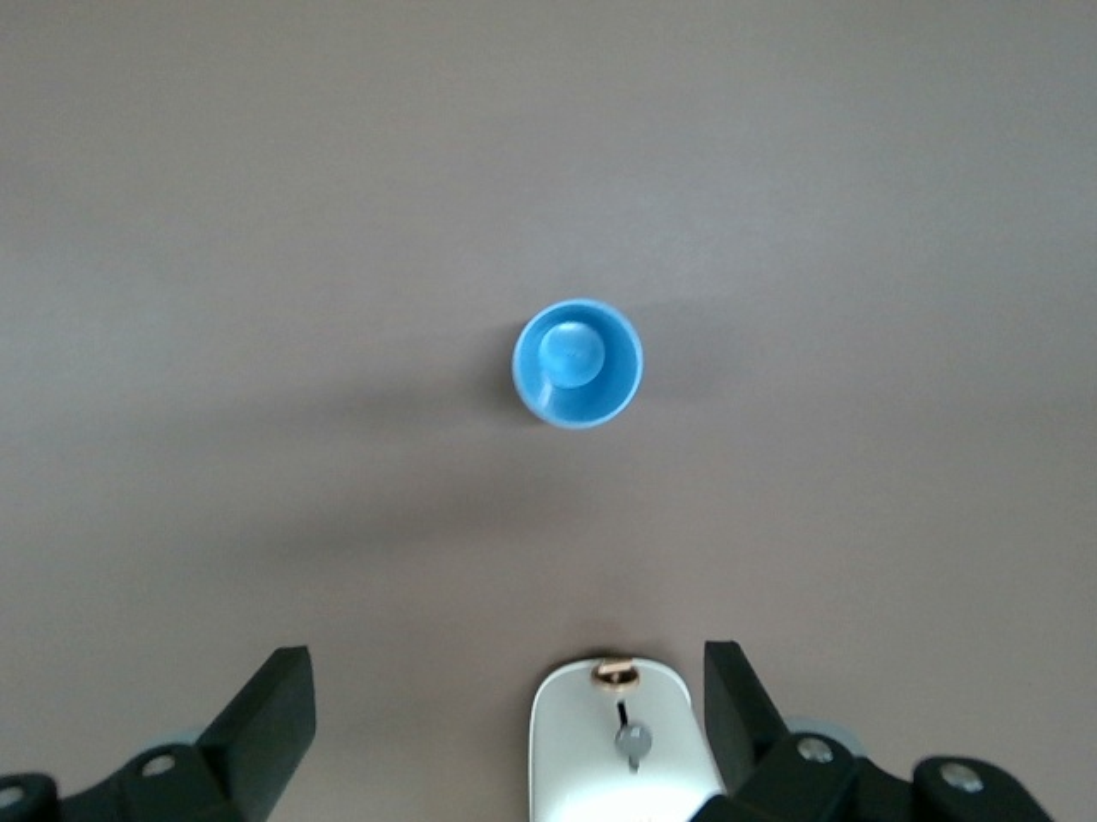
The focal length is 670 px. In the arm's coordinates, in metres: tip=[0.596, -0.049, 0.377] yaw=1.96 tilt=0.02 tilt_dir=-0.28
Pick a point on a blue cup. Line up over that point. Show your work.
Blue cup: pixel (576, 367)
Where the gripper would land: (541, 424)
Offset right in the picture ≈ 0.029 m
Offset up in the picture ≈ 0.047 m
Picture right, in the arm's axes = (cos(yaw), sin(yaw)) = (cos(1.96), sin(1.96)) = (-0.379, 0.925)
Picture up, in the arm's axes = (-sin(yaw), cos(yaw)) = (-0.925, -0.379)
Move = offset right × picture right + offset up × picture up = 0.029 × (-0.379, 0.925) + 0.047 × (-0.925, -0.379) = (-0.054, 0.009) m
Goal = tip + move = (0.596, -0.049) + (-0.054, 0.009) = (0.542, -0.040) m
Distance to move = √((-0.054)² + 0.009²) = 0.055 m
Lined up before the move (within 0.02 m)? 0.055 ≥ 0.02, so no
